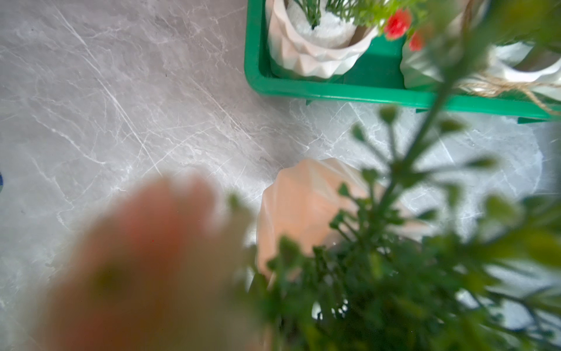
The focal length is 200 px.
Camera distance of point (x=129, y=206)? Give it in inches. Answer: 8.9 in
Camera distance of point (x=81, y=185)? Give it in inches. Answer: 8.7 in
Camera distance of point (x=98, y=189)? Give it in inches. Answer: 8.8 in
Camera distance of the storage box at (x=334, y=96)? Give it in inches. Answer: 6.3 in
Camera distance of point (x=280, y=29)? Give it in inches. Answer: 5.7 in
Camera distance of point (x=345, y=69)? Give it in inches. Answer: 6.4 in
